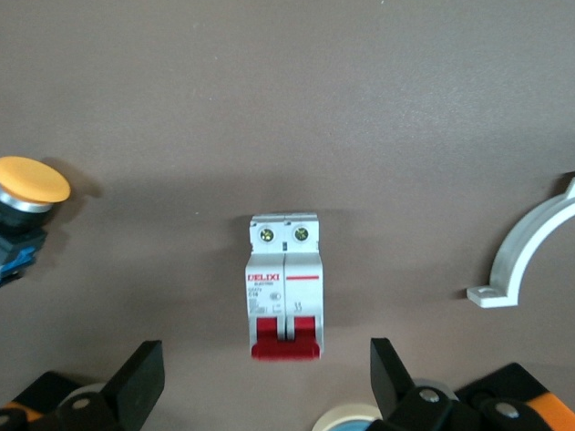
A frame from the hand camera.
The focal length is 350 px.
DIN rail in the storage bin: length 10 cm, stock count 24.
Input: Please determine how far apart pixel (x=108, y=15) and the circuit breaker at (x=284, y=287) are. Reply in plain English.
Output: About 18.6cm.
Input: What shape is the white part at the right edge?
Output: It's a curved arch with a small flat foot at its lower end.
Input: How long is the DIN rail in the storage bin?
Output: 10 cm
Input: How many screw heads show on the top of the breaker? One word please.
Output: Two
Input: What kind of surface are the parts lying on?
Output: They're on a plain, smooth grey-brown surface.
